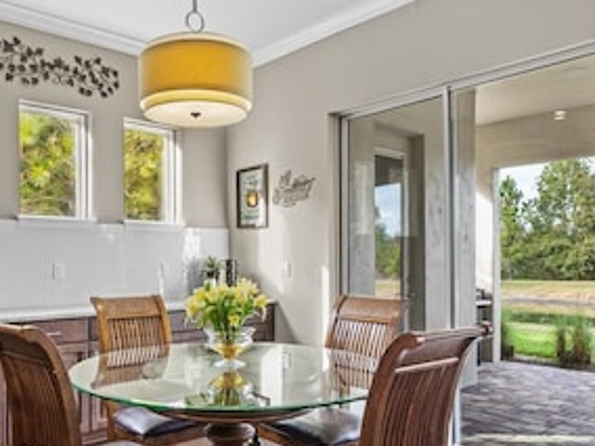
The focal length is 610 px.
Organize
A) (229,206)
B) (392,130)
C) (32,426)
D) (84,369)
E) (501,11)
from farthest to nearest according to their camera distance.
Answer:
(229,206), (392,130), (501,11), (84,369), (32,426)

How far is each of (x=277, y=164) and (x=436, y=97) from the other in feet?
4.55

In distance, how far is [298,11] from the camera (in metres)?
4.24

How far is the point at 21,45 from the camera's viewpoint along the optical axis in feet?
13.1

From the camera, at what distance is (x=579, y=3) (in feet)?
10.8

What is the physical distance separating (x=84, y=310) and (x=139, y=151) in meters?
1.59

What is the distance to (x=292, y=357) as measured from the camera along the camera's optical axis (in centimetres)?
270

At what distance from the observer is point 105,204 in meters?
4.38

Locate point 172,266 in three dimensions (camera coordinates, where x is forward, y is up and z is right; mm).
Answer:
(4771, -357, -1016)

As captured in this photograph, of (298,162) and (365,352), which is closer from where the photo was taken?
(365,352)

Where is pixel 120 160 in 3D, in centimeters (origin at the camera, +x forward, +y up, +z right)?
(449, 47, -135)

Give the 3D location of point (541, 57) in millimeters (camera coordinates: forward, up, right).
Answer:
(3446, 841, 1225)

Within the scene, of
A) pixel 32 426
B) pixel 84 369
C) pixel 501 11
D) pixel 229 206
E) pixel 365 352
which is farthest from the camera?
pixel 229 206

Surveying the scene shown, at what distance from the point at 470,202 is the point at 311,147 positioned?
125 cm

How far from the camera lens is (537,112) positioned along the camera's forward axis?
363cm

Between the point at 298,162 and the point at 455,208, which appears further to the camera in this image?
the point at 298,162

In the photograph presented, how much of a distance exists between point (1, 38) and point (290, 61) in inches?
82.6

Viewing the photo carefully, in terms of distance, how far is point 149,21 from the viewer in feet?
14.0

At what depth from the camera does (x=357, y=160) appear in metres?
4.51

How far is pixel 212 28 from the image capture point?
4405mm

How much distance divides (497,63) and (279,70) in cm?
183

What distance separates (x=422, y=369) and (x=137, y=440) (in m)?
1.39

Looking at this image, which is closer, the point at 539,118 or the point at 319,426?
the point at 319,426
